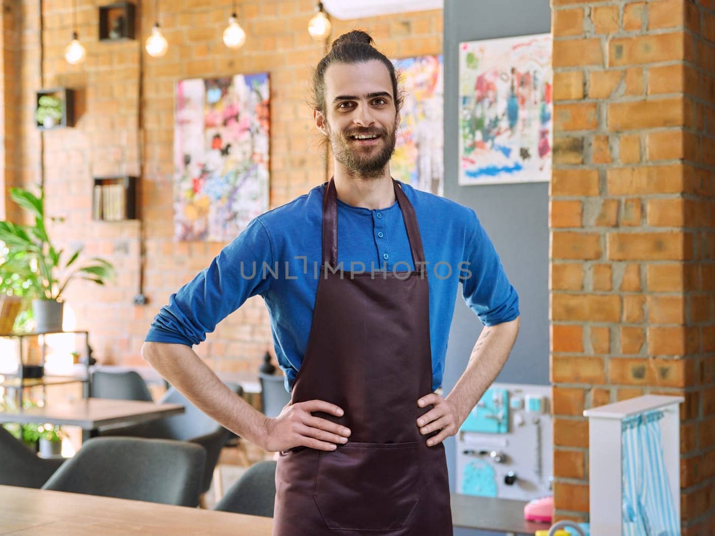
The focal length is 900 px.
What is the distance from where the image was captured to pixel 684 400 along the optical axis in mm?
2349

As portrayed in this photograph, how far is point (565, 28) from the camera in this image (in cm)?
245

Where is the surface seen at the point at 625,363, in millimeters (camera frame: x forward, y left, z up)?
(2411, -715, -255)

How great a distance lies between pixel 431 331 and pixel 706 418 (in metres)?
1.27

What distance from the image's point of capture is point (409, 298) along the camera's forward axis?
1547 mm

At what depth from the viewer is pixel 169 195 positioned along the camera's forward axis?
6.36 m

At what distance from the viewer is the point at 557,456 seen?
247 cm

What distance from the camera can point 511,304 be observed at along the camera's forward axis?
70.7 inches

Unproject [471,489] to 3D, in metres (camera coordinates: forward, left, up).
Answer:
(3.42, -0.43, -0.84)

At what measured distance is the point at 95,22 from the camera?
6673mm

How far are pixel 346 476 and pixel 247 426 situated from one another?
203mm

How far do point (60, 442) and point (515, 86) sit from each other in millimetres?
3145

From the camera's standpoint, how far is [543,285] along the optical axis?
11.4ft

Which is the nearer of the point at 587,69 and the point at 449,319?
the point at 449,319

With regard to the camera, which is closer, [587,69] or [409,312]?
[409,312]

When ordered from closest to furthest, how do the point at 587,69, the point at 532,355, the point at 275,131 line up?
the point at 587,69, the point at 532,355, the point at 275,131

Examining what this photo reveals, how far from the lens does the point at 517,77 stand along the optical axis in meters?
3.52

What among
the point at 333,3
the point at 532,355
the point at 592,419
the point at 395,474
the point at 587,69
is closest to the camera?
the point at 395,474

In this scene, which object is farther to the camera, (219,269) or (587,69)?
(587,69)

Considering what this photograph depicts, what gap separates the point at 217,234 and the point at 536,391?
3.26 metres

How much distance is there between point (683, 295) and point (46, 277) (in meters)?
3.53

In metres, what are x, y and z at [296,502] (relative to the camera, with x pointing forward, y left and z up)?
(1.52, 0.10, -0.40)

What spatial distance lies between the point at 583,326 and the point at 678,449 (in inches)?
15.8
